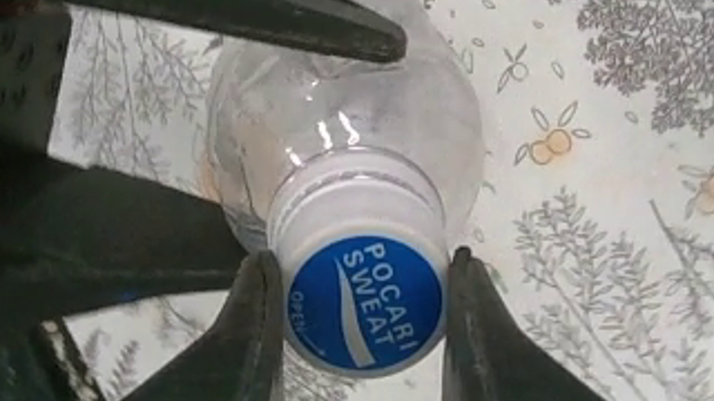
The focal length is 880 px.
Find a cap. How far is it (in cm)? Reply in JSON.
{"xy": [355, 219], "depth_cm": 13.7}
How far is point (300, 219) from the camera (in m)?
0.142
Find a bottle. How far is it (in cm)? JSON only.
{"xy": [346, 163], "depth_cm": 15.2}
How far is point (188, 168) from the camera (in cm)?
38.4
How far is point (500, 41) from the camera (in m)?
0.344
